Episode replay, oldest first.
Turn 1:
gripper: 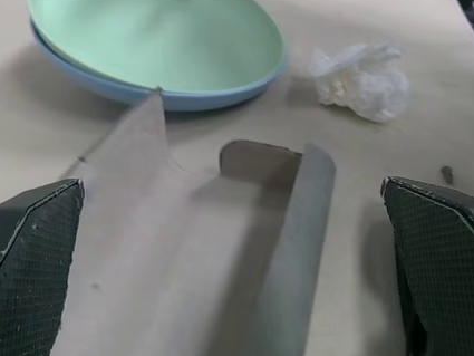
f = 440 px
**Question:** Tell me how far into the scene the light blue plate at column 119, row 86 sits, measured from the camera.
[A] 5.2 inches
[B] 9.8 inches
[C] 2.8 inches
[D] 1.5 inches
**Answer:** [B] 9.8 inches

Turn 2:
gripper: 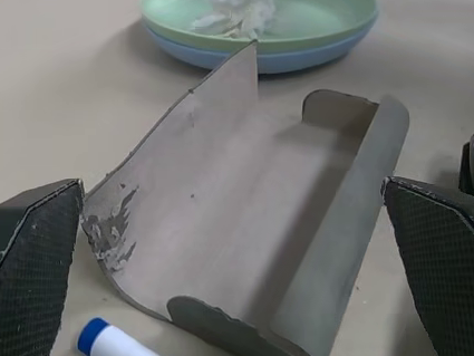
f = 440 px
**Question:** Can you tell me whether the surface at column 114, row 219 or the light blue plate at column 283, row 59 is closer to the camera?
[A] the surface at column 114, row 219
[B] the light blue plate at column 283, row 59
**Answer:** [A] the surface at column 114, row 219

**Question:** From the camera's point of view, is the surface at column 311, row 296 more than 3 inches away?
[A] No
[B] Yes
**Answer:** [B] Yes

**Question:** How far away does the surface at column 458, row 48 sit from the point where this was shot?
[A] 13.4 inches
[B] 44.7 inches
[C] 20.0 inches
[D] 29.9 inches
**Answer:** [A] 13.4 inches

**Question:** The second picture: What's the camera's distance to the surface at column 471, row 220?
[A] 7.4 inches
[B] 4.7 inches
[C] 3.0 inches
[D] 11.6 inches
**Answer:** [C] 3.0 inches

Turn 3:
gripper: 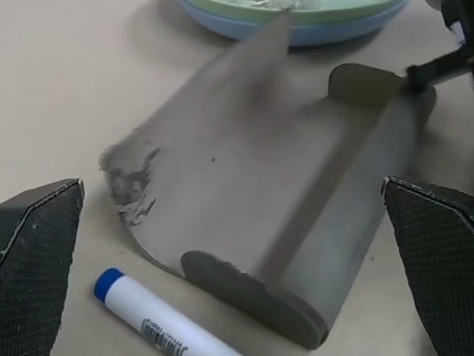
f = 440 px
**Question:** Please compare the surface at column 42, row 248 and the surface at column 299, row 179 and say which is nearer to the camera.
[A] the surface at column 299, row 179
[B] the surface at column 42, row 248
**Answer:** [B] the surface at column 42, row 248

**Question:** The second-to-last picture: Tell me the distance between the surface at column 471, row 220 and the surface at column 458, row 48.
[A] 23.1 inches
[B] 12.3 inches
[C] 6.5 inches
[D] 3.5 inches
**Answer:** [B] 12.3 inches

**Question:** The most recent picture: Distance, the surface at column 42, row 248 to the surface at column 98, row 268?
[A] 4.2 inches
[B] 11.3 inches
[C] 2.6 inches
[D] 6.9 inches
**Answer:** [A] 4.2 inches

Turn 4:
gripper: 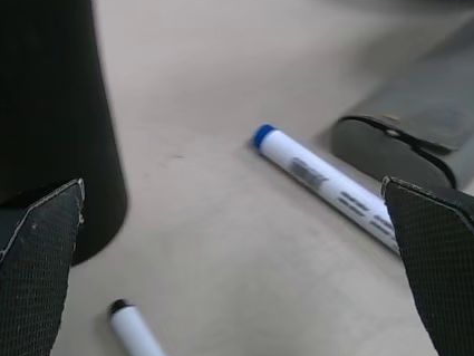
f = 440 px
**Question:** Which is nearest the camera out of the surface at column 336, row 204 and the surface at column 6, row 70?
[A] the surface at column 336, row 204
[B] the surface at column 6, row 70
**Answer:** [B] the surface at column 6, row 70

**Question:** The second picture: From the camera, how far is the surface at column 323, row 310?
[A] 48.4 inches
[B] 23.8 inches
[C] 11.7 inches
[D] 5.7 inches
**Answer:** [D] 5.7 inches

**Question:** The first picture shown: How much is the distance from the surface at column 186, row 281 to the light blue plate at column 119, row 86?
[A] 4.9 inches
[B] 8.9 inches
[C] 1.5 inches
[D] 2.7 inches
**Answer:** [A] 4.9 inches

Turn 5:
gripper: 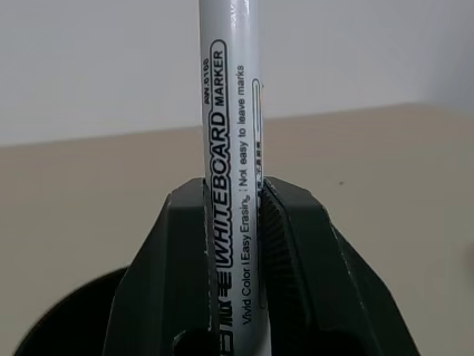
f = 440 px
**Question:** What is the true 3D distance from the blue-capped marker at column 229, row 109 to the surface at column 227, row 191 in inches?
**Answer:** 0.7 inches

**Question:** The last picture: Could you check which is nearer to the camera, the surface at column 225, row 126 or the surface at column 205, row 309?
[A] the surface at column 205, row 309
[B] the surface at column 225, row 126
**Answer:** [A] the surface at column 205, row 309

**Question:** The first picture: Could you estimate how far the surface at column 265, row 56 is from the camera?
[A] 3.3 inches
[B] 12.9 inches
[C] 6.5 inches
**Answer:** [B] 12.9 inches

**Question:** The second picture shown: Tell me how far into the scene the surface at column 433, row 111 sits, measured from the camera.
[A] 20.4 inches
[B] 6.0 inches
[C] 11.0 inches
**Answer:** [C] 11.0 inches

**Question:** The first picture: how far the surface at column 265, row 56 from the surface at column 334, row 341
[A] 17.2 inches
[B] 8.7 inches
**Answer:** [B] 8.7 inches

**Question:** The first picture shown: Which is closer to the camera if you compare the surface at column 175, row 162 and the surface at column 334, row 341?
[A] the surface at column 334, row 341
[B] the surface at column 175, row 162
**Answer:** [A] the surface at column 334, row 341

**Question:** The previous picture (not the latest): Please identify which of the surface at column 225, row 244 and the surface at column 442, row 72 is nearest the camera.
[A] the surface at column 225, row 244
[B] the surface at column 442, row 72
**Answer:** [A] the surface at column 225, row 244

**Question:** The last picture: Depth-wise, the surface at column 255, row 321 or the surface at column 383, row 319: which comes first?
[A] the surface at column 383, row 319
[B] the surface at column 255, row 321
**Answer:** [A] the surface at column 383, row 319

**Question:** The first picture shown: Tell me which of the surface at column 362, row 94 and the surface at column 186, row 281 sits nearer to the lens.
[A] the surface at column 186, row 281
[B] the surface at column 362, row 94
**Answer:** [A] the surface at column 186, row 281

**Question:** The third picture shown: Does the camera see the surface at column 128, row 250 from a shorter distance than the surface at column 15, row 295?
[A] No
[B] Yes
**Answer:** [A] No

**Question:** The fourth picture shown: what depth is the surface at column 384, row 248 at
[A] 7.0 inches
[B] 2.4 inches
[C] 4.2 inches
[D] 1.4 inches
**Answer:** [A] 7.0 inches

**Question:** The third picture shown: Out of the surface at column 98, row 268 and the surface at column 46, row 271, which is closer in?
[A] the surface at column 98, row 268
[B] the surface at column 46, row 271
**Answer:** [B] the surface at column 46, row 271

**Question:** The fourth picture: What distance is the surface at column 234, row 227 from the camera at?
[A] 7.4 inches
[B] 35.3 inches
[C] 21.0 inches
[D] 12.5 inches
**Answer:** [A] 7.4 inches

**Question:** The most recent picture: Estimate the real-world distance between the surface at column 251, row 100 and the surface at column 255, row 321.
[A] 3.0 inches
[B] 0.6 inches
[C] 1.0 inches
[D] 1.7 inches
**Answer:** [D] 1.7 inches

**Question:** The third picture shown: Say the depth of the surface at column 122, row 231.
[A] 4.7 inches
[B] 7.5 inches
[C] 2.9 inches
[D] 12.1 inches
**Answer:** [B] 7.5 inches

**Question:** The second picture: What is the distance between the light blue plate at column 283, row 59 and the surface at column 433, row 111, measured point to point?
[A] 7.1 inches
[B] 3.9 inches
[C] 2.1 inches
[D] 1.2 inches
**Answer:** [B] 3.9 inches

